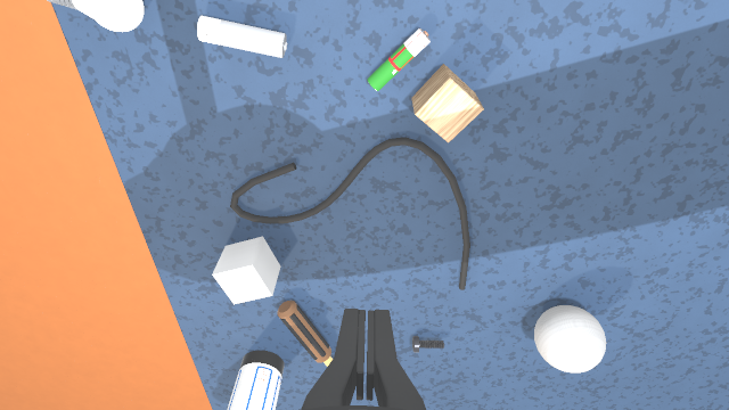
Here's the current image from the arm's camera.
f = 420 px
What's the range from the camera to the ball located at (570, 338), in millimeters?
342 mm.
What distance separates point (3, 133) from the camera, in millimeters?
It's about 1289 mm away.
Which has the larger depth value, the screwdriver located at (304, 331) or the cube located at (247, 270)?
It would be the screwdriver.
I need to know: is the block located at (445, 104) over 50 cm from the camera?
no
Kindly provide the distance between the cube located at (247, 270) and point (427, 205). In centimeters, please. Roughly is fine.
Roughly 15 cm in a straight line.
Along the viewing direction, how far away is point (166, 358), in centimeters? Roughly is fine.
Point (166, 358) sits about 192 cm away.
